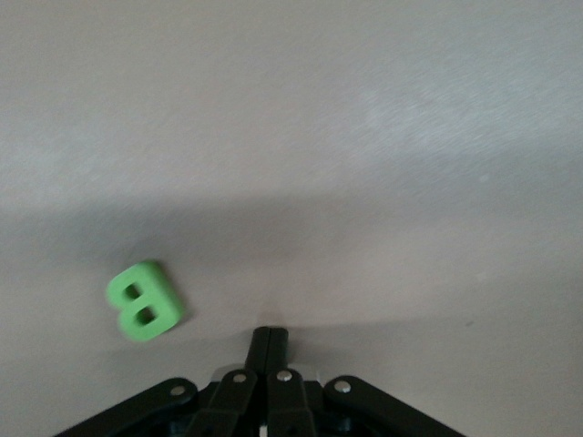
> i need the depth for the green letter @ (144,296)
(a) 15 cm
(b) 8 cm
(c) 4 cm
(d) 2 cm
a
> Is the green letter @ (144,296) small enough across to fit a 4 cm opening?
(a) No
(b) Yes
b
